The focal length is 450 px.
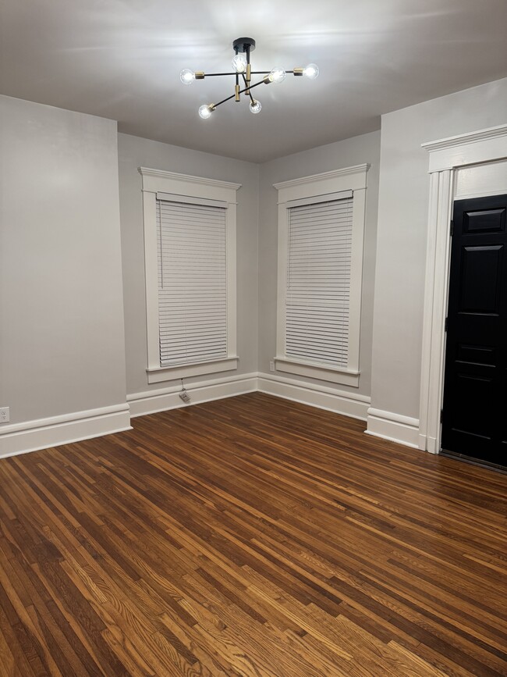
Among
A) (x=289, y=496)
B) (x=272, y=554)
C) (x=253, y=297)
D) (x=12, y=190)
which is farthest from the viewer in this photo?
(x=253, y=297)

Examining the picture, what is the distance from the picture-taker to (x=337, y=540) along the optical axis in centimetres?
260

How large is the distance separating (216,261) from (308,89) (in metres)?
2.45

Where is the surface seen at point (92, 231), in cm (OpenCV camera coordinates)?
(-149, -99, 417)

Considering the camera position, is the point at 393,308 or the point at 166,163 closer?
the point at 393,308

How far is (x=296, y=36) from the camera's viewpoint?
275 centimetres

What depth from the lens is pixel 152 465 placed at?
11.9ft

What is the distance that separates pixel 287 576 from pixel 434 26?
10.4 ft

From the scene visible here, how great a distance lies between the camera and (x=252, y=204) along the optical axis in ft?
19.2

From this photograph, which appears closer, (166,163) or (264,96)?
(264,96)

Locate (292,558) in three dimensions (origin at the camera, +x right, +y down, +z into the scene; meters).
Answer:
(0.21, 1.18, 2.42)

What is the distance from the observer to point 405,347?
4.08 meters

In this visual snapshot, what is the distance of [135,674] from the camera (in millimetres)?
1703

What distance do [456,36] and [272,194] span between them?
3.15 meters

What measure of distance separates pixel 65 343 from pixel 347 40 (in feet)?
10.6

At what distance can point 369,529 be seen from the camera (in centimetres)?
272

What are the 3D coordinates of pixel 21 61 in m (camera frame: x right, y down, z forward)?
(-1.56, -1.86, 3.03)

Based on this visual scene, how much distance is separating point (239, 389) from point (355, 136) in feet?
10.8

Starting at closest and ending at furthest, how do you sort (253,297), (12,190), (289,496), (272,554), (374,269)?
(272,554), (289,496), (12,190), (374,269), (253,297)

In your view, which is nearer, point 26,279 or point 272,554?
point 272,554

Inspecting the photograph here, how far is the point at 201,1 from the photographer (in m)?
2.39

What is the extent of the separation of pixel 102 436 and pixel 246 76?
10.9 feet

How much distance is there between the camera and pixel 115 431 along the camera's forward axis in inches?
175
